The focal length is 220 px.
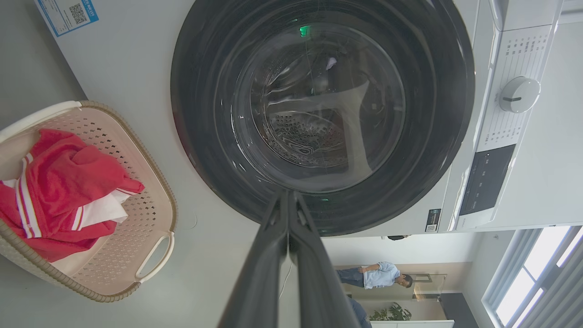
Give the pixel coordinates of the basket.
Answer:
(155, 200)

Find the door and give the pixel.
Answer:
[319, 114]

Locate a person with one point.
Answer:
[376, 276]

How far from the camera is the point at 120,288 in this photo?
0.300 meters

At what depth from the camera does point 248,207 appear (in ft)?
1.280
